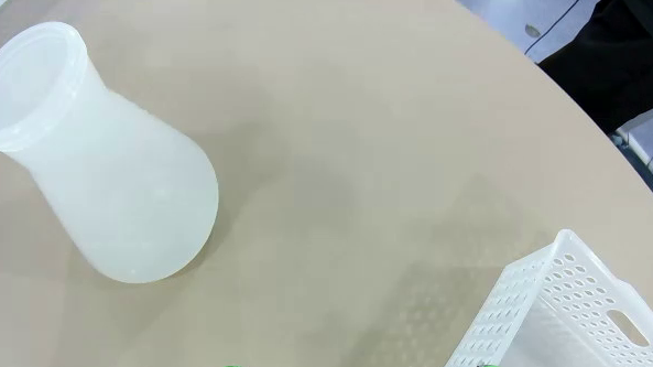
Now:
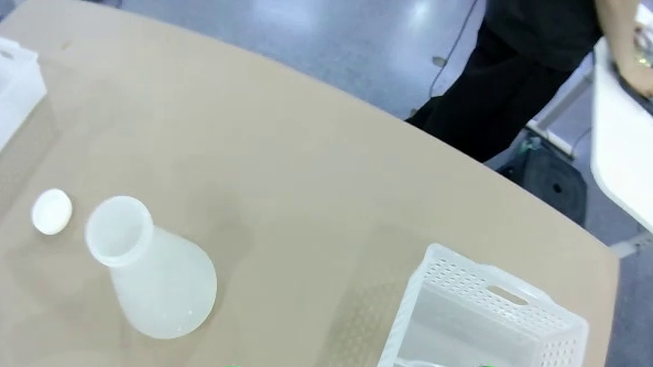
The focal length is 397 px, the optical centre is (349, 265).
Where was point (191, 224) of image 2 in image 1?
[203, 117]
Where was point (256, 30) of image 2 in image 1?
out of view
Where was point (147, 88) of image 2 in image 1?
out of view
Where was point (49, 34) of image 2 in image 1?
out of view
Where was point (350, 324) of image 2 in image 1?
[407, 317]
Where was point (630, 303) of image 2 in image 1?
out of view
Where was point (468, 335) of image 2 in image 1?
[556, 365]
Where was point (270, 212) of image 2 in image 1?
[324, 123]
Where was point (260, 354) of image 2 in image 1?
[262, 333]
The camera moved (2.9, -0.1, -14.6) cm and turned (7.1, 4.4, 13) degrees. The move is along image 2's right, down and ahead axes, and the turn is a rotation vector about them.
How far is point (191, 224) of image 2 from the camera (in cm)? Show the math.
Match in image 1: (203, 117)
Lens distortion: too large to triangulate
Depth by eye ≈ 40.7 cm
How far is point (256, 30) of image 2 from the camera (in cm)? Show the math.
Match in image 1: out of view, so can't triangulate
Depth by eye ≈ 163.7 cm
